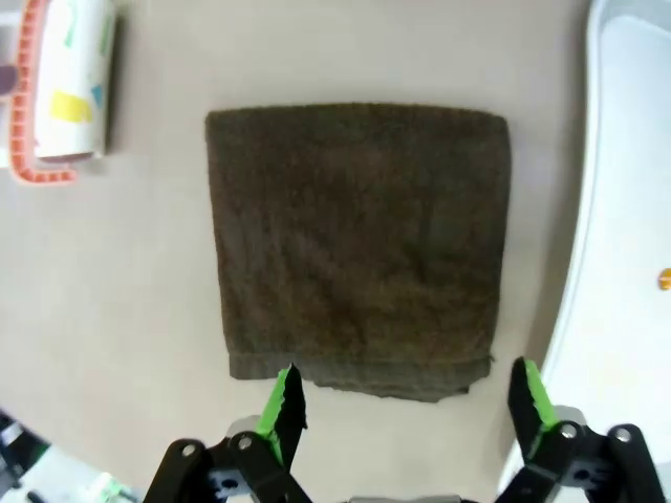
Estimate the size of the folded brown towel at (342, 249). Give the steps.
Actual size: about 16.2 cm
Opposite edges: (216, 245), (502, 256)
Size in pixels = sqrt((502 - 216)^2 + (256 - 245)^2) = 286 px
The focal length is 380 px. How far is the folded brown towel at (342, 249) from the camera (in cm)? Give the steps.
Depth = focal length * actual size / size in pixels = 380 * 16.2 / 286 = 21.5 cm
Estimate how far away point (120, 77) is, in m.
0.210
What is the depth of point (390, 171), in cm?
18.9
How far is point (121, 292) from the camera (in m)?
0.253
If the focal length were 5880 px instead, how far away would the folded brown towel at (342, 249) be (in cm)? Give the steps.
Depth = focal length * actual size / size in pixels = 5880 * 16.2 / 286 = 333.1 cm
